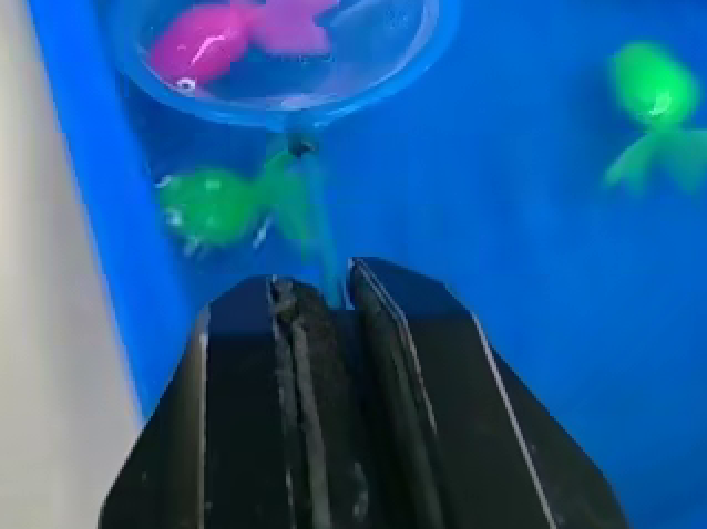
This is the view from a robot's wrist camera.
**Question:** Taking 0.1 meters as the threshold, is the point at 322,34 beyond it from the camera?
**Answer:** yep

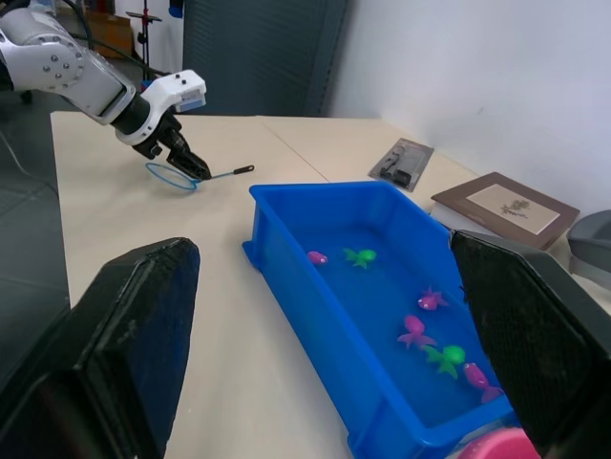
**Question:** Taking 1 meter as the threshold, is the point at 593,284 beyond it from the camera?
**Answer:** nope

